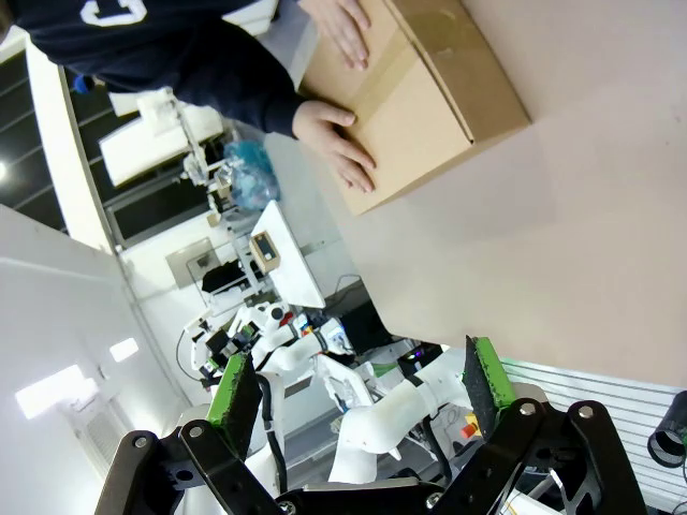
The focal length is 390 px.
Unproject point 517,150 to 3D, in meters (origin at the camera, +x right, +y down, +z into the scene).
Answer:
(0.210, -0.140, 0.428)

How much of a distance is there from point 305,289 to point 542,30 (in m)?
1.741

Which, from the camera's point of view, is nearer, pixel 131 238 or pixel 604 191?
pixel 604 191

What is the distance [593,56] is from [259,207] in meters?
4.097

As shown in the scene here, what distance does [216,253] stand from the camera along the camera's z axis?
5252mm

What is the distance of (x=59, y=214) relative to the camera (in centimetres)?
397.0

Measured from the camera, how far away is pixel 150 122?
4228 millimetres

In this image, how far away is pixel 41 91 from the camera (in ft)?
12.217

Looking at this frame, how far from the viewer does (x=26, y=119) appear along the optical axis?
11.892 feet

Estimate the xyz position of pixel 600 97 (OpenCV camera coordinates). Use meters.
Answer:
(0.246, -0.162, 0.293)

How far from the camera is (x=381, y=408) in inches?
33.25

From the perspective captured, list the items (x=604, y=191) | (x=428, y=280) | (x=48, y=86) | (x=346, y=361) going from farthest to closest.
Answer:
1. (x=48, y=86)
2. (x=346, y=361)
3. (x=428, y=280)
4. (x=604, y=191)

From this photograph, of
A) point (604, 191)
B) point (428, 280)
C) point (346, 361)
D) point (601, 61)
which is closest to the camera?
point (601, 61)

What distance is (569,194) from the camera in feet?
1.268

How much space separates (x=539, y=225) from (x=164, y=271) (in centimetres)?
524.5

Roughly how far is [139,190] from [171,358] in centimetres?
236.0

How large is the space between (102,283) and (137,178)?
178.6 cm

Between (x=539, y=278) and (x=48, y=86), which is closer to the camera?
(x=539, y=278)

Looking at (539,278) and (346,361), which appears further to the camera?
(346,361)

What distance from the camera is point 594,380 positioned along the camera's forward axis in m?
0.625

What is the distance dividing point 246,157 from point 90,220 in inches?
90.92

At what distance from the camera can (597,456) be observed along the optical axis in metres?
0.070

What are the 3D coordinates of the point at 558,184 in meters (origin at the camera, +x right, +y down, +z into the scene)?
(0.245, -0.094, 0.394)
